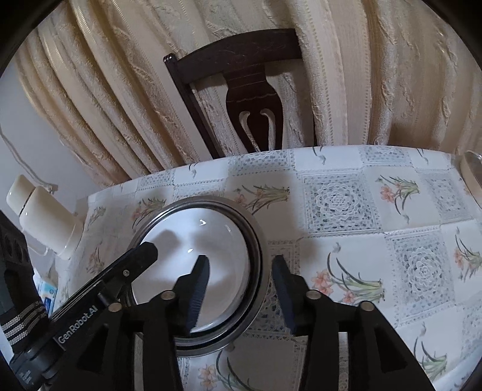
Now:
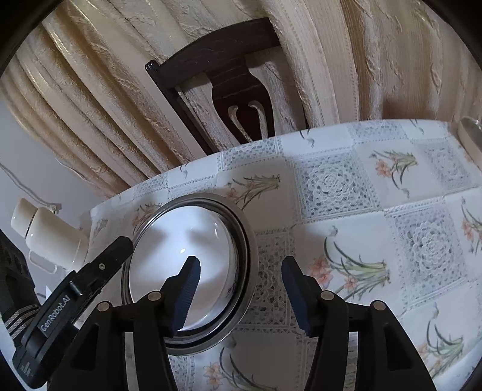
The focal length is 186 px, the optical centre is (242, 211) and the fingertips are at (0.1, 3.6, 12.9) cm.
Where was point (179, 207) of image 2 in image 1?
[191, 207]
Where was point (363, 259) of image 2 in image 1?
[361, 276]
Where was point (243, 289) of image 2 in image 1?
[254, 296]
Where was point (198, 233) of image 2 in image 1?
[209, 235]
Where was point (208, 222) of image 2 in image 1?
[220, 226]
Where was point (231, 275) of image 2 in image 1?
[244, 281]
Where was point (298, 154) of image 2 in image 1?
[309, 169]
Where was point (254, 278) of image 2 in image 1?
[264, 286]
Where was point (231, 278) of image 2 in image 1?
[244, 284]
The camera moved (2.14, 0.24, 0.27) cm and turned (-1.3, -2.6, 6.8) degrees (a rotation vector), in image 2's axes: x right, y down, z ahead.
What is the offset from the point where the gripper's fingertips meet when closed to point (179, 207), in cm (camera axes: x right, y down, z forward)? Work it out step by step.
In image 1: (191, 207)
Lens distortion: small
Corrected for the turn = (191, 207) rotated by (1.3, 2.6, -6.8) degrees = (200, 208)
Parallax in x = 200 − 179 = 21 px
Pixels from centre = 200 − 242 = -42 px
Depth = (focal length × move right − pixels from centre × move ahead) / parallax = (186 × 2.14 − (-42) × 0.27) / 21 = (398.04 − (-11.34)) / 21 = 409.38 / 21 = 19.5 cm
Right of the camera ≈ -6.8 cm
Down from the camera ≈ -0.5 cm
Offset = (right, down, depth) − fingertips = (-6.8, -0.5, 19.5) − (0.1, 3.6, 12.9) = (-6.9, -4.1, 6.6) cm
If I closed now, would that point be between the fingertips? no
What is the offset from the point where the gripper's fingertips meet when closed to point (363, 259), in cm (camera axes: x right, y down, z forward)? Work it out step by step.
In image 1: (361, 276)
Lens distortion: too large to triangulate
Depth ≈ 15.0 cm
Right of the camera ≈ 11.9 cm
Down from the camera ≈ 4.7 cm
Offset = (right, down, depth) − fingertips = (11.9, 4.7, 15.0) − (0.1, 3.6, 12.9) = (11.8, 1.1, 2.1) cm
If I closed now, would that point be between the fingertips? no
